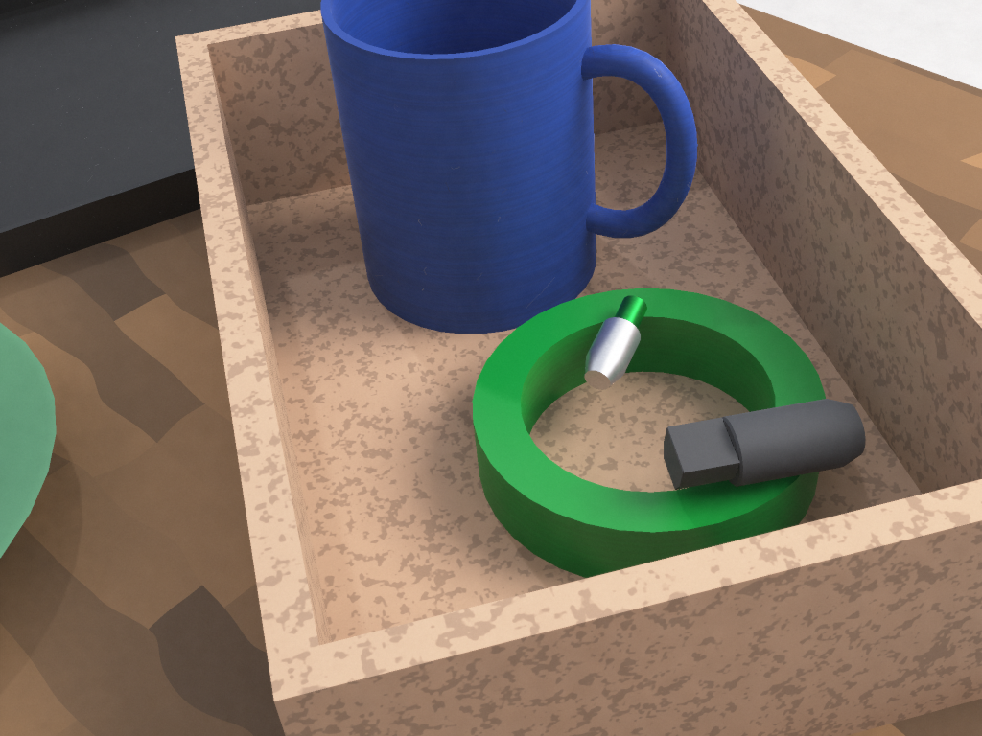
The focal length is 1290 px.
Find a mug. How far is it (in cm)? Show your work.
Position in the image: (486, 152)
Edges: (350, 176), (692, 116)
Span in pixels = √((692 - 350)² + (176 - 116)²) = 347 px
True span ≈ 11.5 cm
Depth = focal length · true span / span in pixels = 1290 · 11.5 / 347 = 42.8 cm
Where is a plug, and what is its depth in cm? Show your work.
Position in the image: (764, 444)
Edges: (665, 463), (863, 427)
Span in pixels = √((863 - 665)² + (463 - 427)²) = 201 px
True span ≈ 5.5 cm
Depth = focal length · true span / span in pixels = 1290 · 5.5 / 201 = 35.3 cm
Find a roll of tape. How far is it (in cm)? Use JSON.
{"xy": [618, 518], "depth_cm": 35.4}
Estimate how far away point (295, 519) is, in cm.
29.8
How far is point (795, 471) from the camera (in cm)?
35.2
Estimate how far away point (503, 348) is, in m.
0.41
